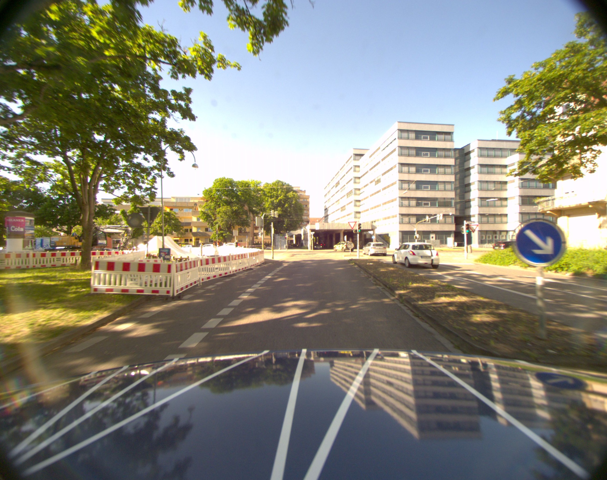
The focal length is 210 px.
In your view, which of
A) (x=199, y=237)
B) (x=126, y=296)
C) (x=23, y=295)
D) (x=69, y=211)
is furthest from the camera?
(x=199, y=237)

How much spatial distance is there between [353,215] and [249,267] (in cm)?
6215

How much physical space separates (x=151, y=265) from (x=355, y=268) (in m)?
10.2

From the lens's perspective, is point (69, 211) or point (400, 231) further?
point (400, 231)

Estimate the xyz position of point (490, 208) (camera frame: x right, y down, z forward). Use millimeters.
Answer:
(42138, -7657, 48465)

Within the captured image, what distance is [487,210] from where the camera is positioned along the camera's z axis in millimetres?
48430

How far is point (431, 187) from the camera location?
48.3 metres

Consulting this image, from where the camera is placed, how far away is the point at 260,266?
1452cm

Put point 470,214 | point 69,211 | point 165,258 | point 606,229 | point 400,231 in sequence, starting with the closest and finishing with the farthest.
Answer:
1. point 165,258
2. point 606,229
3. point 69,211
4. point 400,231
5. point 470,214

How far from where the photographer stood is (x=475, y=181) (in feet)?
160

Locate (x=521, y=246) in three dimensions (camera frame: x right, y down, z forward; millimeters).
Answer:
(2917, 57, 2865)

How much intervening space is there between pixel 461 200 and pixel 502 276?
5157 cm

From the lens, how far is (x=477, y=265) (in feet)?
49.1

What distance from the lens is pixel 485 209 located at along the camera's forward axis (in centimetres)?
4835

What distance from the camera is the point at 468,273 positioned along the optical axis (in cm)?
1111

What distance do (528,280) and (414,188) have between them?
43.5m

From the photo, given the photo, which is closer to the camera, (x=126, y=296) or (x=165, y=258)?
(x=126, y=296)

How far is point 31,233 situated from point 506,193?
76.3 meters

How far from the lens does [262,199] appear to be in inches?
2671

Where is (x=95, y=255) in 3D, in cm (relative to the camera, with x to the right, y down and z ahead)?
(-1436, 91, 1462)

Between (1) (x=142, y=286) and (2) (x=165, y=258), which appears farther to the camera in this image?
(2) (x=165, y=258)

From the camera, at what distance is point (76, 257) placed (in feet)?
45.8

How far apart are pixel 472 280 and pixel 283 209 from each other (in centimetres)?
5811
